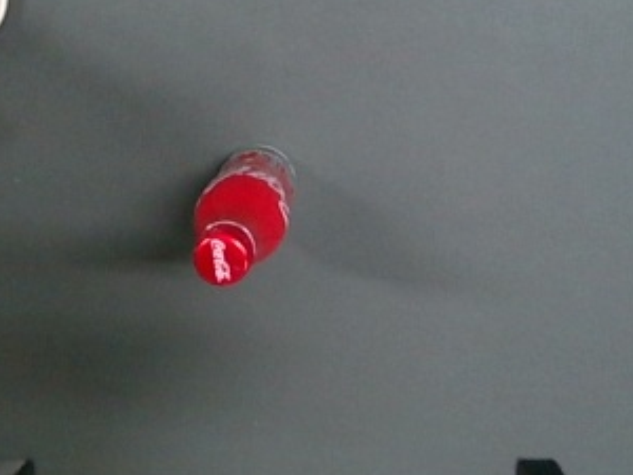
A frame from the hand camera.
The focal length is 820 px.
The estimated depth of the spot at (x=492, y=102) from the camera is 0.556 meters.
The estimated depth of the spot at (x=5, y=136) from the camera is 0.569 meters.
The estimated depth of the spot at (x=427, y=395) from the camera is 0.615 meters.
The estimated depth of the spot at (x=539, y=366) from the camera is 0.607 meters.
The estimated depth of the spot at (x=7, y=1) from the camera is 0.543 meters.
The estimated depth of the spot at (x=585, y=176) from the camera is 0.568 meters.
